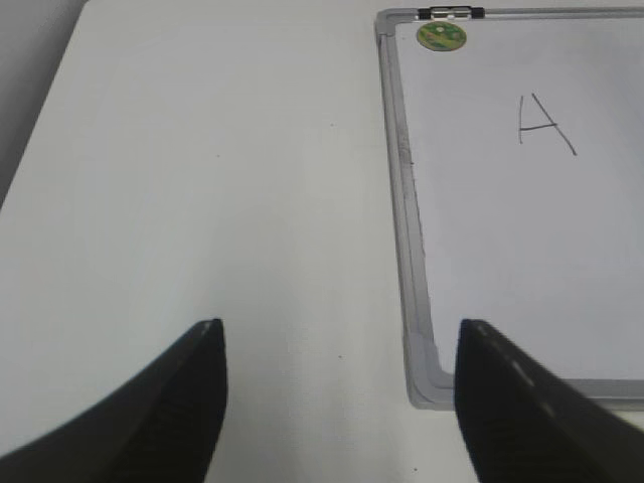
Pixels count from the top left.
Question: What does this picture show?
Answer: A whiteboard with a grey frame and a roughly drawn black letter A lies on a plain white surface, with a black marker at its top edge, a small green oval thing near its corner, and two dark gripper fingers at the bottom of the view.

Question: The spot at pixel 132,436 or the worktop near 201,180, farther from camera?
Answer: When the spot at pixel 132,436 and the worktop near 201,180 are compared by camera distance, the farther is the worktop near 201,180.

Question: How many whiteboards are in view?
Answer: Just one

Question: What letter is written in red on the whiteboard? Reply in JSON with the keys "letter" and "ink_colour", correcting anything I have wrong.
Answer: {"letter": "A", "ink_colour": "black, not red"}

